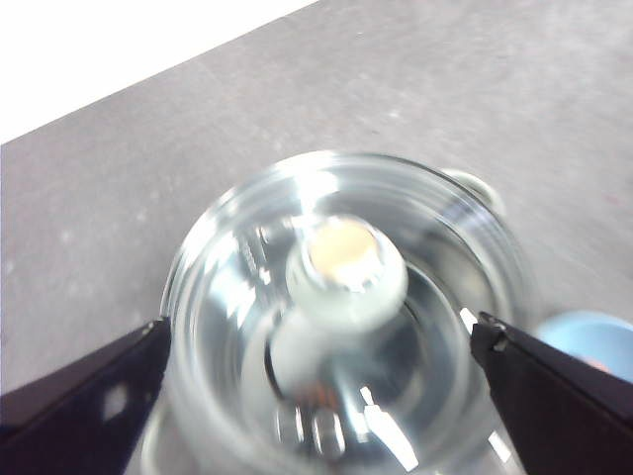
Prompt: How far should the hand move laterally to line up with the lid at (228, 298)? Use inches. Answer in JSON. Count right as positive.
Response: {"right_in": -2.8}

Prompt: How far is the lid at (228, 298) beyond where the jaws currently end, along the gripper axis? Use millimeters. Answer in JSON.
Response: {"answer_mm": 183}

